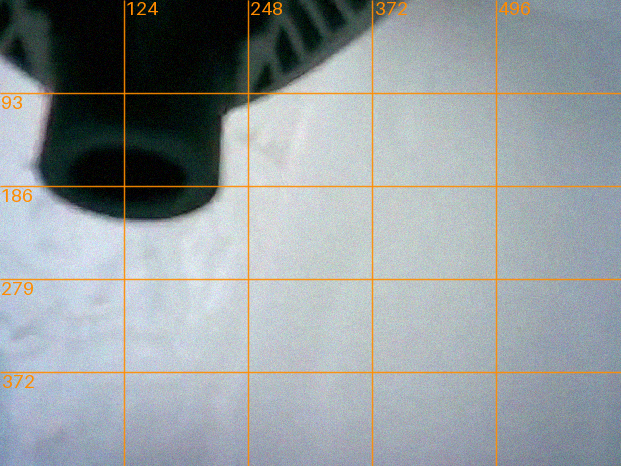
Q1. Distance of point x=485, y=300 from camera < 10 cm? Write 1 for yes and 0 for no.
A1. 0

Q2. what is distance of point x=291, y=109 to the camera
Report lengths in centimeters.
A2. 18.1 cm.

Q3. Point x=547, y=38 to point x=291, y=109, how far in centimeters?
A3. 10.3 cm.

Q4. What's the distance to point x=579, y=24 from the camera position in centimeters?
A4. 16.8 cm.

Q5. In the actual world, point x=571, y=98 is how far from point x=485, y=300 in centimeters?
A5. 9.8 cm.

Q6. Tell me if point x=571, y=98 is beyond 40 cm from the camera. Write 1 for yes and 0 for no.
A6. 0

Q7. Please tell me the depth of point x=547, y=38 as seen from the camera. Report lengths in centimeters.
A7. 17.0 cm.

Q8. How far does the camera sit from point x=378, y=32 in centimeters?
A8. 16.9 cm.

